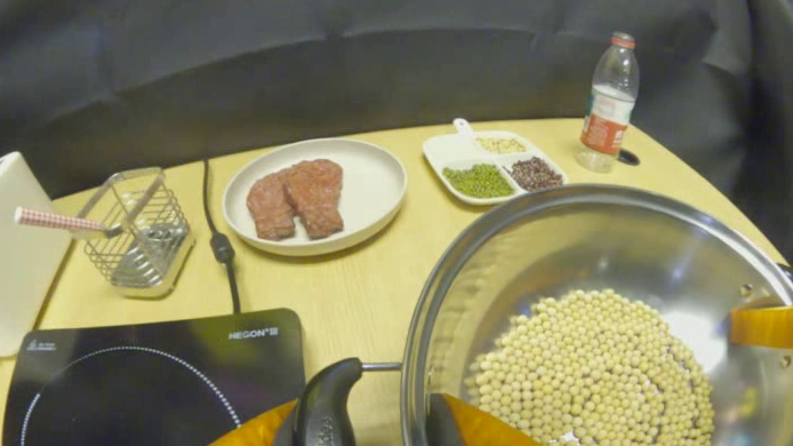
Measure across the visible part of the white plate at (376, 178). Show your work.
True span ~ 21.5 cm
Edges: (223, 210), (405, 184)
Apparent span = sqrt((405 - 223)**2 + (210 - 184)**2) = 184 px
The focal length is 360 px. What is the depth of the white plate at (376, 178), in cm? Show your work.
Depth = focal length * true span / apparent span = 360 * 21.5 / 184 = 42.1 cm
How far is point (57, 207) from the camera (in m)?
0.481
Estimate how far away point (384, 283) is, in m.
0.328
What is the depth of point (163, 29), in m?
0.359
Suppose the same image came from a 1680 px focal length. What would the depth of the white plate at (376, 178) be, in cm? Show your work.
Depth = focal length * true span / apparent span = 1680 * 21.5 / 184 = 196.3 cm
